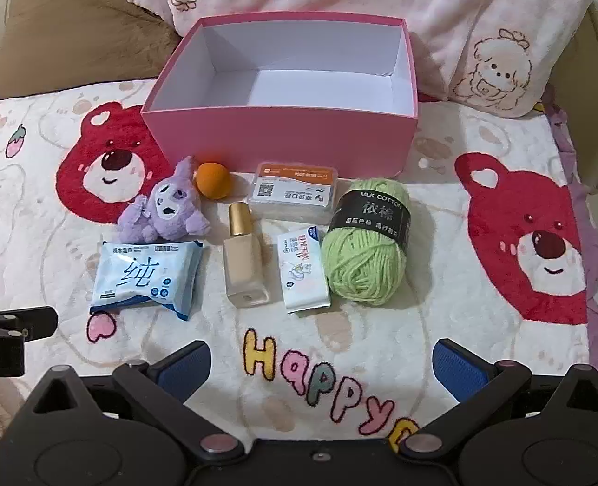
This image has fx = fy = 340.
If you measured straight from the point seen at column 211, row 180 to the small tissue pack seen at column 304, row 272 with a ruler, what would you get? Report lengths in meters. No need to be exact. 0.15 meters.
What is the distance between the camera and the purple plush toy seen at column 165, row 215? Report lengths in meters. No need to be exact. 0.35 meters.
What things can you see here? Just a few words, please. Pink box, purple plush toy, orange ball-shaped item, clear case with an orange label, gold-capped bottle, blue wipes pack, white packet, green yarn, pillows, patterned blanket, black gripper.
distance from camera to the empty pink box seen at column 279, row 139? Report lengths in meters. No need to be exact. 0.35 meters.
what is distance of the point seen at column 211, row 180 to the camera
Report lengths in meters. No need to be exact. 0.38 meters.
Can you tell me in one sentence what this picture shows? A black gripper faces an open pink box and a handful of small items, including a plush toy, a bottle and a ball of yarn, laid out on a bed cover with red bears on it.
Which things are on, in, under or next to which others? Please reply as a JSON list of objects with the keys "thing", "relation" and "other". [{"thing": "pink box", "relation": "on", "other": "blanket"}, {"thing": "purple plush toy", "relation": "next to", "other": "orange round object"}, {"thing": "white packet", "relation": "next to", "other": "green yarn"}, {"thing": "blue wipes pack", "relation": "on", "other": "blanket"}, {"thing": "gold-capped bottle", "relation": "next to", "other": "white packet"}]
